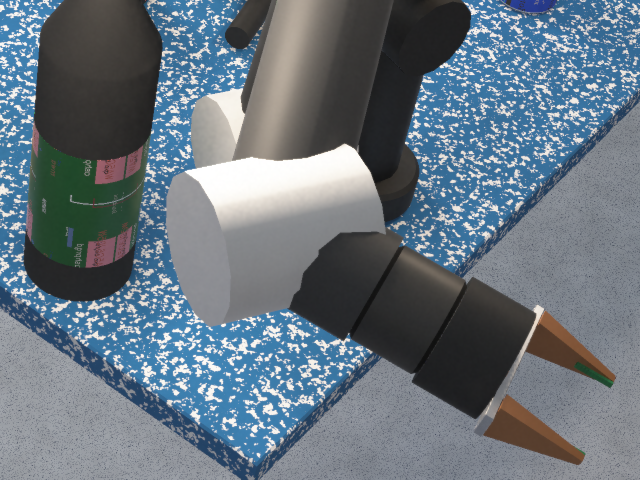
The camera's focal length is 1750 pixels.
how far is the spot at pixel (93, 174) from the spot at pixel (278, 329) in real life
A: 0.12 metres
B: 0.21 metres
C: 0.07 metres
B: 0.21 metres
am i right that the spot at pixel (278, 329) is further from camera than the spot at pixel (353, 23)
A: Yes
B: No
A: Yes
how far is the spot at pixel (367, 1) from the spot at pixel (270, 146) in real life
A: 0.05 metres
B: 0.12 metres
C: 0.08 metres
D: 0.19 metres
B: 0.12 metres
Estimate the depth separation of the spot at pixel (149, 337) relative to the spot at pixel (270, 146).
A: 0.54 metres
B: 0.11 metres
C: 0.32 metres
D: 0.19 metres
C: 0.32 metres
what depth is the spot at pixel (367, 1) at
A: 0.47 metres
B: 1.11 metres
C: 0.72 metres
B: 1.11 metres
